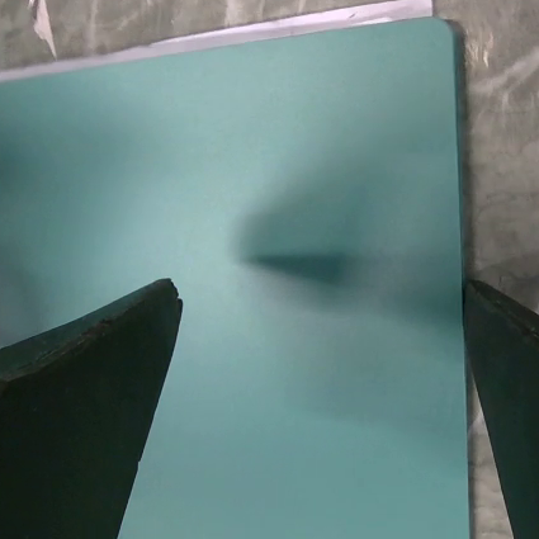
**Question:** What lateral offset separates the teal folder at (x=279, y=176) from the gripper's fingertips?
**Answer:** left: 1.3cm

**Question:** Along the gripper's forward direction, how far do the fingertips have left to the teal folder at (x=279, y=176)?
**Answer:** approximately 3.5cm

